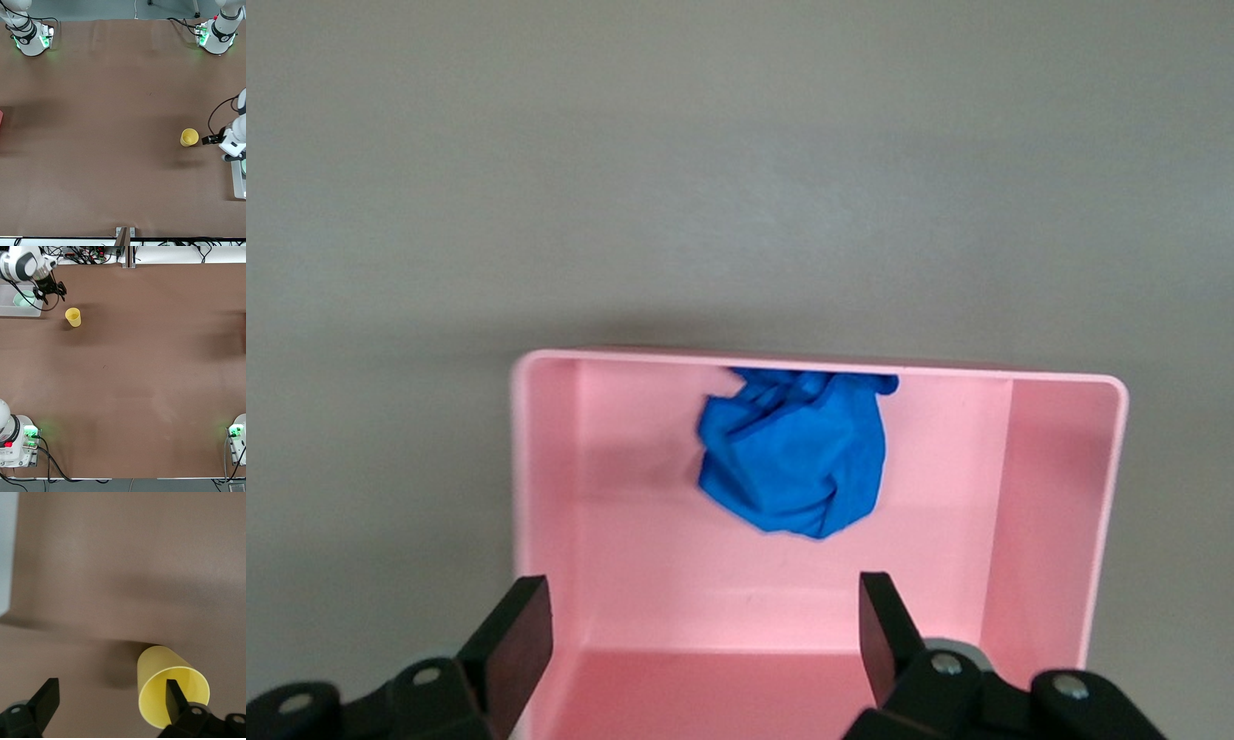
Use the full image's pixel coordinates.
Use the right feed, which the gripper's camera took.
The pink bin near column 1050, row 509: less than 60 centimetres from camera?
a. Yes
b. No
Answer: a
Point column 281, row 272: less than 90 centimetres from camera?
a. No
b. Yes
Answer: b
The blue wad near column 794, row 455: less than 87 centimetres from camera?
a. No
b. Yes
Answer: b
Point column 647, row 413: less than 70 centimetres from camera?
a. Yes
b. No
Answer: a
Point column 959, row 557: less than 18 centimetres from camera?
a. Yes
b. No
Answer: b
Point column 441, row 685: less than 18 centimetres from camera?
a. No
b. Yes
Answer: b
